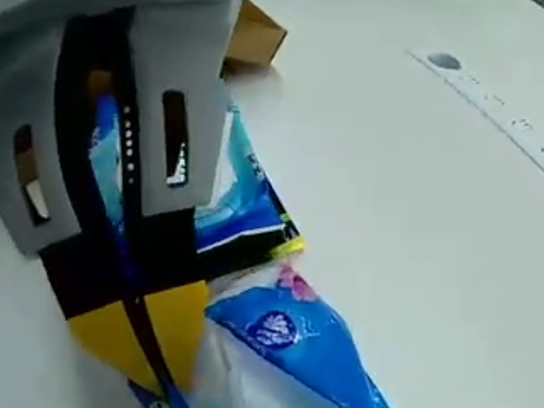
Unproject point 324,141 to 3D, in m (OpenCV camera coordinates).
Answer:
(0.040, -0.050, 0.277)

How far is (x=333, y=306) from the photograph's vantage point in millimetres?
191

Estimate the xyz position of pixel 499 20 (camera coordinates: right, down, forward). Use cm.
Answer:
(37.1, -35.6, 48.4)

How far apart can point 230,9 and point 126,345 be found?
4.12 inches

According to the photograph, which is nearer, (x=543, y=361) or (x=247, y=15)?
(x=543, y=361)

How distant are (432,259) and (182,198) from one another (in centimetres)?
16.4

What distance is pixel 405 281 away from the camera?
195 millimetres

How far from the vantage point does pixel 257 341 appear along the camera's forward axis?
0.132 metres

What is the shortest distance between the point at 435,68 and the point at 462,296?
280mm

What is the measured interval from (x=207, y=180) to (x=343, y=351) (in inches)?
3.14

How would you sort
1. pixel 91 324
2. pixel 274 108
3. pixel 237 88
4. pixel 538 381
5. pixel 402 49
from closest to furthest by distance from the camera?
pixel 91 324 → pixel 538 381 → pixel 274 108 → pixel 237 88 → pixel 402 49

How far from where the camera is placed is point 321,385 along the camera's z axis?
0.373 feet

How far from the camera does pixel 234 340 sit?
0.134 metres

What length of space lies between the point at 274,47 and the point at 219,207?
0.203 m

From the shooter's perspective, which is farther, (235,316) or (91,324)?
(235,316)

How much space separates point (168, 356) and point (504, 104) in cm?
37.4

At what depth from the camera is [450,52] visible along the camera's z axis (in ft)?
1.242

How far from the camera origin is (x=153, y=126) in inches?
3.76

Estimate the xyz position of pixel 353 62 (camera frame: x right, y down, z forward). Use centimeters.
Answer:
(7.9, -15.5, 35.8)

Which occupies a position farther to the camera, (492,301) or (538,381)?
(492,301)

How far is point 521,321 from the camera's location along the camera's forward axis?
16.7 cm

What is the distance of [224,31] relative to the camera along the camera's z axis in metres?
0.092

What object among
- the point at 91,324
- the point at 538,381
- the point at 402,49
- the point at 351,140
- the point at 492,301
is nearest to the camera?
the point at 91,324
